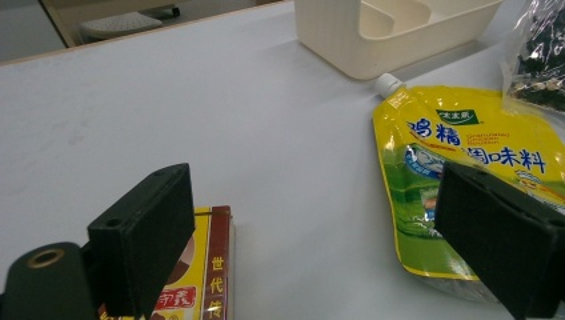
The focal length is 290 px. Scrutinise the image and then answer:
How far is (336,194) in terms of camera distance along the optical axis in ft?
0.67

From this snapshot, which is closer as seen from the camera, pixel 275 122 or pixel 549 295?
pixel 549 295

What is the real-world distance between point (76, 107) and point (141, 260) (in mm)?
278

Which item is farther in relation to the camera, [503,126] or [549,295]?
[503,126]

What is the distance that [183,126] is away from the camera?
0.838 feet

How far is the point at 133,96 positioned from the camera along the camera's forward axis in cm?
28.8

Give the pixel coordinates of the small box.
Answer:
[200,280]

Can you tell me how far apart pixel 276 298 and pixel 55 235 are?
14.7cm

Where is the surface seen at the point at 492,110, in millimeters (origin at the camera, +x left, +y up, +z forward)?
(-182, 44, 250)

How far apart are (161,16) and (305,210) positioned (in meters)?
2.08

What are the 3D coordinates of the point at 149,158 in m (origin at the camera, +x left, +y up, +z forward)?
(0.106, 0.002, 0.230)

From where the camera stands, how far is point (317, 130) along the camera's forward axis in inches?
9.85

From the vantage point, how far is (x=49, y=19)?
1.06 meters

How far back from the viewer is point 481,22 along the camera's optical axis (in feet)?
1.08

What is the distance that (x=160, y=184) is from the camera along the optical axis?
0.08 metres

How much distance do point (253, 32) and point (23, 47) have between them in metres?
1.16

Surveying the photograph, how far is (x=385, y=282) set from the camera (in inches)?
6.36

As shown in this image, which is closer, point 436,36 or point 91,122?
point 91,122
